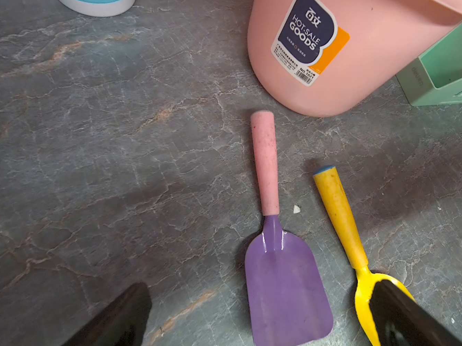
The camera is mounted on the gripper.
> Which side edge, left or right, would the pink bucket at <347, 17> leave the frame through if it took the shortest horizontal path out?
right
> If a crop mistakenly cut the part of the pink bucket at <347, 17> out of the photo, which half was kept, left or right?
left
